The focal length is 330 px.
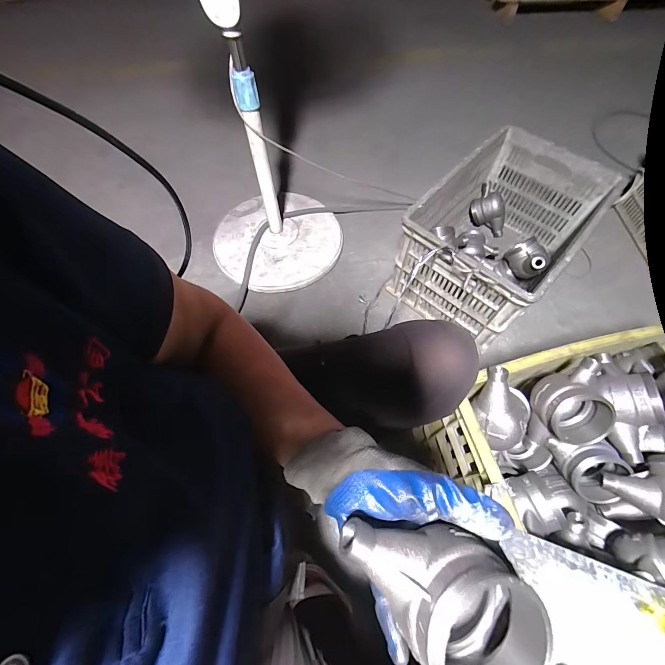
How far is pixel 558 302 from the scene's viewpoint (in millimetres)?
910

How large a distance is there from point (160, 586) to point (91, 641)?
31 mm

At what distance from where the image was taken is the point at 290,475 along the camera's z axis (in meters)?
0.270

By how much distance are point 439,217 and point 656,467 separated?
2.159 feet

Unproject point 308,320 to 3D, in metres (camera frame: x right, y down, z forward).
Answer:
(-0.069, -0.033, 0.934)

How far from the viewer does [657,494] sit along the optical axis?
43.3 cm

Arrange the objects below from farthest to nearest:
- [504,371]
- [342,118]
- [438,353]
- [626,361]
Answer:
[342,118], [626,361], [504,371], [438,353]

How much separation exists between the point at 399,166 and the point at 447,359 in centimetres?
126.9

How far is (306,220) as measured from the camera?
100.2 centimetres

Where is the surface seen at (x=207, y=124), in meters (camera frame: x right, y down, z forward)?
(-0.432, -0.724, 1.154)

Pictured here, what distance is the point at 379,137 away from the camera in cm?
131.8

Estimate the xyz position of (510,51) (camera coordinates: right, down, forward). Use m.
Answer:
(0.607, -0.961, 1.137)

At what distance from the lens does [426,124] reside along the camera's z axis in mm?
1287

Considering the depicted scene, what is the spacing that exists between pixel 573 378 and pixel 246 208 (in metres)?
0.939

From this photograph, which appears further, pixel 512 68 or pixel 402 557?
pixel 512 68

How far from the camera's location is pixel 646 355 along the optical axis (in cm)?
54.5

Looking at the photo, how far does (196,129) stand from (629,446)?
1420 mm

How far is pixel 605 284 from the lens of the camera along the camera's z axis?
3.212 ft

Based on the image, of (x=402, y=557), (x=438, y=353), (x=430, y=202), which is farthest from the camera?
(x=430, y=202)

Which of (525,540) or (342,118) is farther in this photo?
(342,118)

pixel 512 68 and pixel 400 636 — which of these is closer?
pixel 400 636

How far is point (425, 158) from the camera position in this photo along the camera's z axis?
1379 millimetres

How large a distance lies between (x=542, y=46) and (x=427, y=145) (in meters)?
0.441
